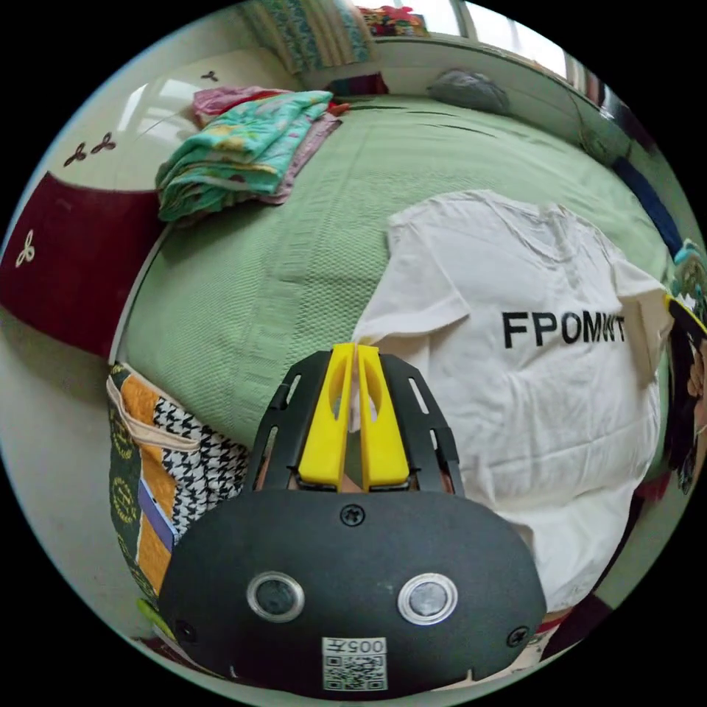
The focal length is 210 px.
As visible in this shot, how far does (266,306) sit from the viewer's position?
0.299 m

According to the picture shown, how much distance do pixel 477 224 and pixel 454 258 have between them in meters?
0.089

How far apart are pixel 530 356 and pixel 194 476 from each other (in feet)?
1.861

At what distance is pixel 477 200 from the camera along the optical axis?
0.832 feet

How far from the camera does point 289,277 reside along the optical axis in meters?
0.302

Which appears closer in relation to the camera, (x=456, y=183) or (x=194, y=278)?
(x=456, y=183)

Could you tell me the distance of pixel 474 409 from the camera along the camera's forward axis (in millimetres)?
217

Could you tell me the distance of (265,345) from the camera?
0.281m

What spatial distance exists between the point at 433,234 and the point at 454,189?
0.151 metres

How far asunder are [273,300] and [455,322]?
0.861 feet

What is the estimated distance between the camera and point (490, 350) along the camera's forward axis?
224 mm

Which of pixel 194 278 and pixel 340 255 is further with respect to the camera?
pixel 194 278

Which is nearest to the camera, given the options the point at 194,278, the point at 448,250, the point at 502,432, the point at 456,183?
the point at 502,432

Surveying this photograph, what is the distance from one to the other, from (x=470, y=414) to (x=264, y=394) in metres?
0.265

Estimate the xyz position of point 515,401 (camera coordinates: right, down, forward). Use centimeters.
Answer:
(19.9, 5.4, 20.9)

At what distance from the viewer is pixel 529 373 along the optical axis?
0.690ft

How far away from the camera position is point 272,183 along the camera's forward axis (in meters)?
0.322

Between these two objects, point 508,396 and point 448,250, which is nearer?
point 508,396

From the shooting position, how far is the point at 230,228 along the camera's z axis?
0.376m

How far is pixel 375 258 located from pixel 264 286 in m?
0.185

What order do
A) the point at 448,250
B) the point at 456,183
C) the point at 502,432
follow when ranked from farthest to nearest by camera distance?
the point at 456,183 > the point at 448,250 > the point at 502,432

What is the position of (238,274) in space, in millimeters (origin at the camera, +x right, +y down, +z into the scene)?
(-215, -154, 324)

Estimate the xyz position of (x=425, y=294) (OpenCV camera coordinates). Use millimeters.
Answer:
(87, -80, 246)
